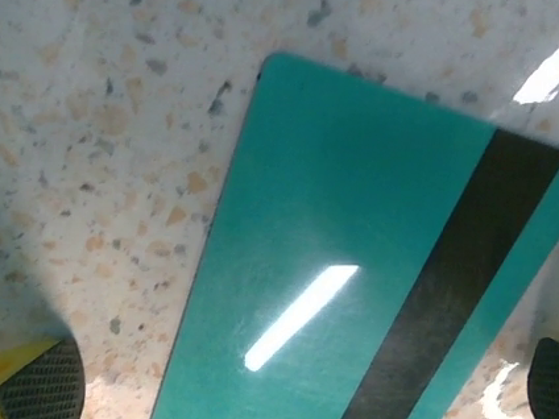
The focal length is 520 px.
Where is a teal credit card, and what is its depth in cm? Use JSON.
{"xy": [388, 223], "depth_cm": 8.2}
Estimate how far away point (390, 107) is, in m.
0.07
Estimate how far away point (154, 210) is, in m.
0.08
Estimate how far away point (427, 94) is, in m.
0.07
